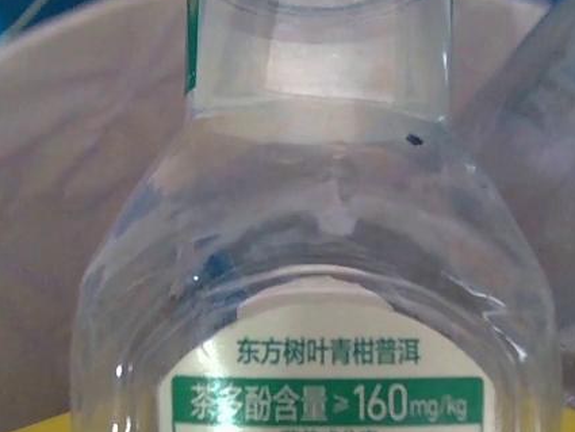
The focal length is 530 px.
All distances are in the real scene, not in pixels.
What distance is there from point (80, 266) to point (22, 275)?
26mm

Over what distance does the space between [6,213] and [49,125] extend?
0.028 meters

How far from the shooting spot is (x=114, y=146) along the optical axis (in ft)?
0.570

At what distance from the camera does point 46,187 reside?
0.162m

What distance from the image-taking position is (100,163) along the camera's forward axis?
0.570 ft

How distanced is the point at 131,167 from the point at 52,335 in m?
0.069

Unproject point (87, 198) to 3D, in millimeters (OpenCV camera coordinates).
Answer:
(-67, -6, 179)

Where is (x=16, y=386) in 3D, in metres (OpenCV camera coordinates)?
(-0.093, 0.058, 0.183)

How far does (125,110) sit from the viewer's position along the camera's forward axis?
16.7 cm

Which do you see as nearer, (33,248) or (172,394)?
(172,394)

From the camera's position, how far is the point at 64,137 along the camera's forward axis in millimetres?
157

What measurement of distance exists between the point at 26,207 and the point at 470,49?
148 mm

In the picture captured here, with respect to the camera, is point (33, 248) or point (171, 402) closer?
point (171, 402)

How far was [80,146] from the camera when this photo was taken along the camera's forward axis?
0.164m

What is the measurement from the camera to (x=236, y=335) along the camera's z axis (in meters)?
0.052

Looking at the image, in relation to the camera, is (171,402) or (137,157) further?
(137,157)

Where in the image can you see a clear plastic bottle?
(314, 248)

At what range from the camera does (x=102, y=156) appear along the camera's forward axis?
0.566 ft
